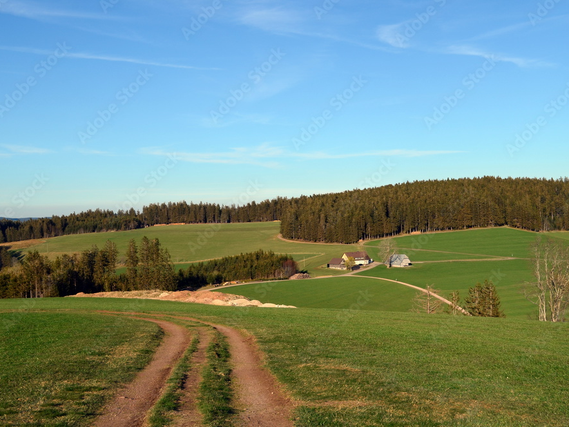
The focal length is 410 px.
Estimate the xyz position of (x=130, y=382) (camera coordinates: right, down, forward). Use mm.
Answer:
(-4994, 5472, 13407)

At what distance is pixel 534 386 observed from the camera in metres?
13.1

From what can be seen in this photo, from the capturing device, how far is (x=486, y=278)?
251ft

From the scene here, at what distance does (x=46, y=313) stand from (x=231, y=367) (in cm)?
2202

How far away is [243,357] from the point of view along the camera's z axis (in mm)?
17498

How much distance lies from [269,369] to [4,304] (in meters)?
35.6

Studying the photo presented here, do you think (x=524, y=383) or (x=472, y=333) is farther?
(x=472, y=333)

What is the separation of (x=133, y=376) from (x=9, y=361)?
532 cm

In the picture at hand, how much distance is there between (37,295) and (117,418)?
7420 centimetres

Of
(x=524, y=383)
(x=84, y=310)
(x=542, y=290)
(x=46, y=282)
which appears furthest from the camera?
(x=46, y=282)

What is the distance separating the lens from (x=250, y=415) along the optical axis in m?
10.8

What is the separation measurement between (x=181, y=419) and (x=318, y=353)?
8.25m

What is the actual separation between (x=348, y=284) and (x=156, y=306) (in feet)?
155

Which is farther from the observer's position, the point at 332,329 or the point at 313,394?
the point at 332,329

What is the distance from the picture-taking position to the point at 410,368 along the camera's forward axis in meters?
15.0

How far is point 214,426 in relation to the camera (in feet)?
32.4

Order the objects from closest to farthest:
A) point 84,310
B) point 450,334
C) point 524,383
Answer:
point 524,383
point 450,334
point 84,310

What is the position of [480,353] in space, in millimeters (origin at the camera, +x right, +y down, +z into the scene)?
(8411, 6027, 17740)

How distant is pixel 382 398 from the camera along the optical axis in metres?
11.7

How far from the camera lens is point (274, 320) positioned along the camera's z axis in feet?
91.9

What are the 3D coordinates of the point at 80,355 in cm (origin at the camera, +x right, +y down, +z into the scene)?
(-828, 574, 1675)

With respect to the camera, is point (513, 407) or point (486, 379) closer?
point (513, 407)

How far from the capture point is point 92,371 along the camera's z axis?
14.4 metres
